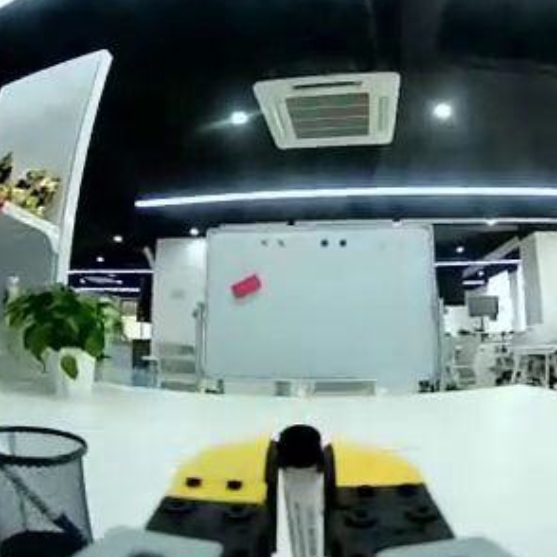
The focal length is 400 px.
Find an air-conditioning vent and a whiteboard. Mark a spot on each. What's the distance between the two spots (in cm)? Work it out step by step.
Air-conditioning vent: pixel (313, 112), depth ≈ 269.4 cm
Whiteboard: pixel (343, 307), depth ≈ 146.0 cm
Gap across the image ≈ 118.1 cm
Depth gap = 269.4 - 146.0 = 123.4 cm
Total distance = √(gap across the image² + depth gap²) = √(118.1² + 123.4²) = 170.8 cm
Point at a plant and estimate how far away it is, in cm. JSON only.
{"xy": [52, 317], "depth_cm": 86.7}
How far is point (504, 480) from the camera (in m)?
0.36
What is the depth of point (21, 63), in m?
2.46
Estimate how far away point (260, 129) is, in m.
3.67
